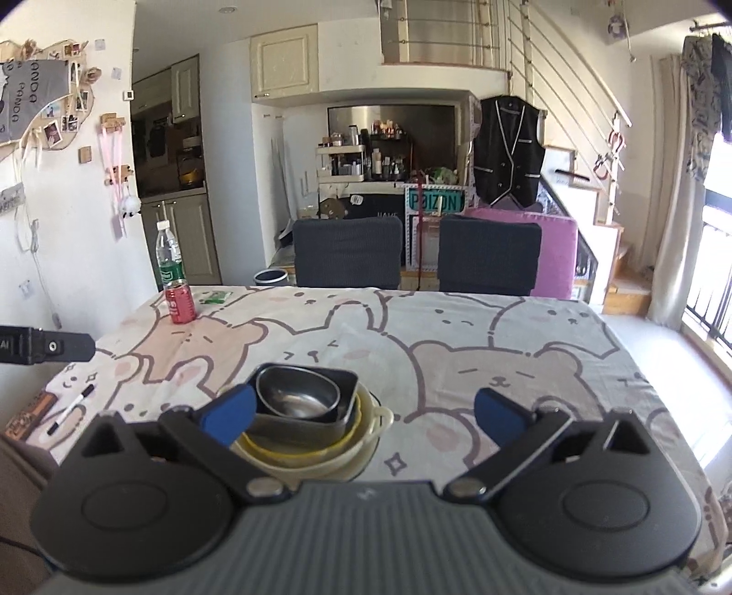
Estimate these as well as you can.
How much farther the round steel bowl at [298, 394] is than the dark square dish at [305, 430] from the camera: 7.8 cm.
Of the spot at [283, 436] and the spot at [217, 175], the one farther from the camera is the spot at [217, 175].
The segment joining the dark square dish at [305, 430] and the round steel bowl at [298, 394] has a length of 8.3 cm.
